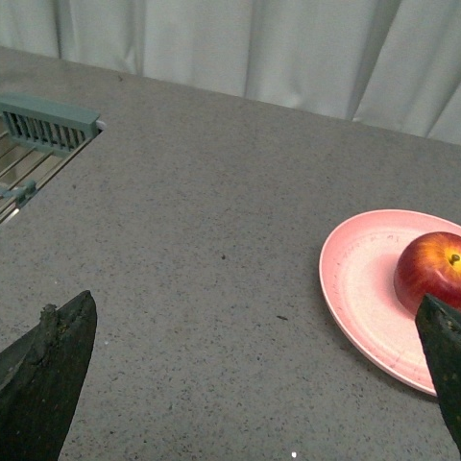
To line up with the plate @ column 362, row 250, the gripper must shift right.
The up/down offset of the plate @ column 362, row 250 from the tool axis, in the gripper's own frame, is 16.4 centimetres down.
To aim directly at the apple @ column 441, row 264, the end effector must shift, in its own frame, down.
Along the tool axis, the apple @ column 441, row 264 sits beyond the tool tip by 20.1 centimetres.
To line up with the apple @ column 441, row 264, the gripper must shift right.
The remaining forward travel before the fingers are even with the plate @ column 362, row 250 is 29.0 centimetres.
